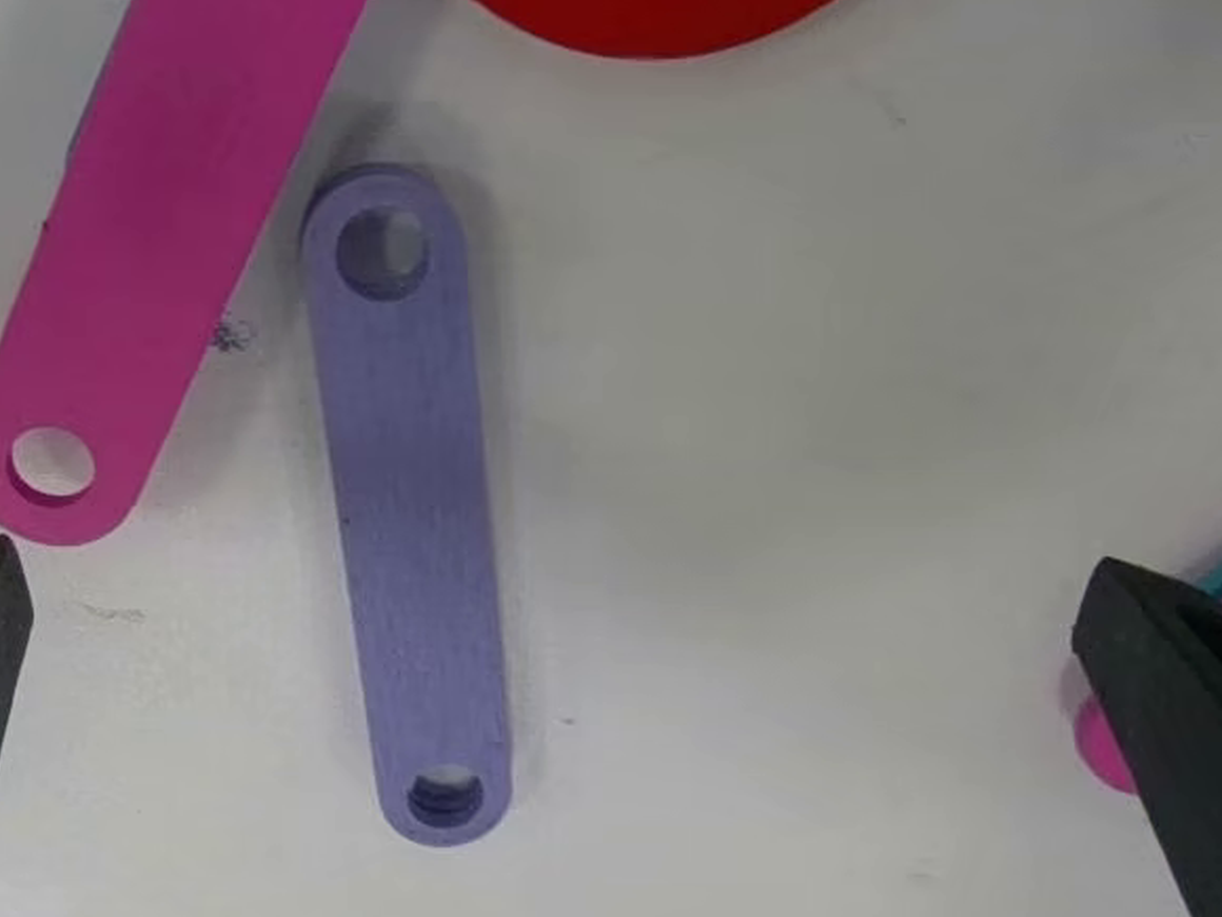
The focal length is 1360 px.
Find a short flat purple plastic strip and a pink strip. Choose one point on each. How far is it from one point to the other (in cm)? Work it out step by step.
Short flat purple plastic strip: at (411, 511), depth ≈ 16.1 cm
Pink strip: at (175, 213), depth ≈ 13.7 cm
Offset in the image plane ≈ 3.6 cm
Depth offset = 16.1 − 13.7 = 2.4 cm
Distance = √(offset in the image plane² + depth offset²) = √(3.6² + 2.4²) = 4.3 cm
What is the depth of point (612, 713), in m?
0.184
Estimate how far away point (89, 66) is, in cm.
14.1
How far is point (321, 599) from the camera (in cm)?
17.3
